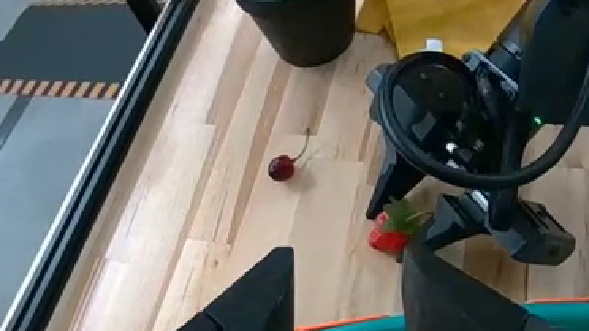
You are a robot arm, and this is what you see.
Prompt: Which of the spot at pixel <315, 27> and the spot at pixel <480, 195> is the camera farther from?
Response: the spot at pixel <315, 27>

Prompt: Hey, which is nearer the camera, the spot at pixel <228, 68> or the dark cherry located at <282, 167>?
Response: the dark cherry located at <282, 167>

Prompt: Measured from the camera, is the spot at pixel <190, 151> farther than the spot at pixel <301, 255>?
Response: yes

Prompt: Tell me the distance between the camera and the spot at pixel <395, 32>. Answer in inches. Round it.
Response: 19 inches

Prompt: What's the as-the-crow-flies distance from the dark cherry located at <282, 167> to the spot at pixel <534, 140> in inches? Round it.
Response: 8 inches

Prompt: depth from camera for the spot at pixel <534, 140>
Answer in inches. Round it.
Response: 16 inches

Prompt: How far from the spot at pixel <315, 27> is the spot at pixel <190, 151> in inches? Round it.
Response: 6 inches

